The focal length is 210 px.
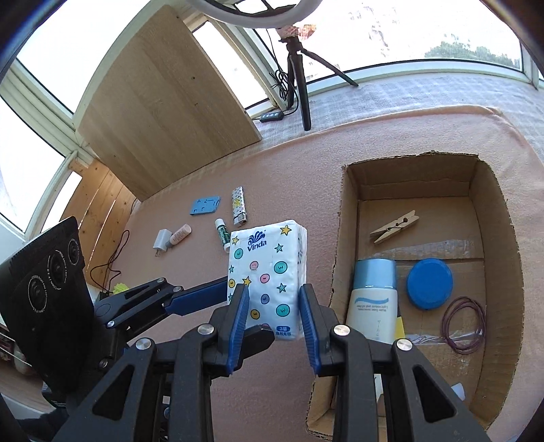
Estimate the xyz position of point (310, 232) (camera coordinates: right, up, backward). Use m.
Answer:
(0.048, 0.004, -0.265)

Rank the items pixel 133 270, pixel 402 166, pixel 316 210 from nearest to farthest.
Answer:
1. pixel 402 166
2. pixel 316 210
3. pixel 133 270

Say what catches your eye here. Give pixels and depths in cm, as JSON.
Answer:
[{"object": "white charger", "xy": [162, 241], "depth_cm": 41.5}, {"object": "wooden clothespin", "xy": [394, 226], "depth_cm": 19.2}, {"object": "white Vinda tissue pack", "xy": [269, 272], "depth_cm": 12.3}, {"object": "open cardboard box", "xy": [343, 238], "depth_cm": 18.3}, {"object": "blue lid", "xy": [430, 284], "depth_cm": 15.1}, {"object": "lotion bottle", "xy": [372, 299], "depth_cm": 16.1}]

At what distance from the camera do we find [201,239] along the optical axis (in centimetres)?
37.4

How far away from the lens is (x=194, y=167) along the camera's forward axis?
1.716 ft

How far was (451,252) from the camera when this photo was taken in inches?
6.25

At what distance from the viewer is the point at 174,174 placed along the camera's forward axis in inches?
21.82

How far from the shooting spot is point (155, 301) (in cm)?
13.3

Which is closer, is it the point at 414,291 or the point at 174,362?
the point at 174,362

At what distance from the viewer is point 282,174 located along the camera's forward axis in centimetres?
34.2

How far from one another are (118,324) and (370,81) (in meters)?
0.60

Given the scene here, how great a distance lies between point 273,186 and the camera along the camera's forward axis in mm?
339

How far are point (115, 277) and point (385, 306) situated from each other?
739 mm

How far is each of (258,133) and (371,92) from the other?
272 millimetres

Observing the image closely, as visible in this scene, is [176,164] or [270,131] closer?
[270,131]

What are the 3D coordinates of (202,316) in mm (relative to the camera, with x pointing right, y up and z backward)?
(-108, -123, -292)

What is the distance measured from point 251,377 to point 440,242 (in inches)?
10.44

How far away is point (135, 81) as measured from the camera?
0.32 metres
